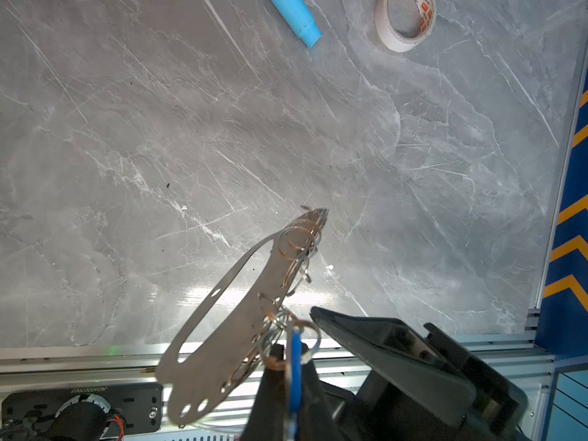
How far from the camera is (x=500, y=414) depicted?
127 mm

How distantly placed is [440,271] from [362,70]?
14.42 inches

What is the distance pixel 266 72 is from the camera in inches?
14.20

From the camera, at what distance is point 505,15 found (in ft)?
1.45

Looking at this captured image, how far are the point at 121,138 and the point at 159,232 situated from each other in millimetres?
128

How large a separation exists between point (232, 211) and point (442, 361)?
0.31 m

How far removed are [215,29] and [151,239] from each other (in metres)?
0.29

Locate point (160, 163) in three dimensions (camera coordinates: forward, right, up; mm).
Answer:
(343, -189, 75)

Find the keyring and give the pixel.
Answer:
(221, 355)

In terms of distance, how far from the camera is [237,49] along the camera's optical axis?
34.8 cm

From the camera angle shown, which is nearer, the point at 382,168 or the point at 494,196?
the point at 382,168

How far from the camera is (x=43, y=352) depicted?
35.0 centimetres

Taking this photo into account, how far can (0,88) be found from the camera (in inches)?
11.52

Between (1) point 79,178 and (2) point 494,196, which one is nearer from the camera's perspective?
(1) point 79,178

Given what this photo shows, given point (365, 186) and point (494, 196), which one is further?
point (494, 196)

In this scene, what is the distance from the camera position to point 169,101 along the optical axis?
337 mm

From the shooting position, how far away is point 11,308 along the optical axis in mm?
325

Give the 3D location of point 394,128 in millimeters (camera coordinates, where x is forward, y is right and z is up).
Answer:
(419, 170, 146)
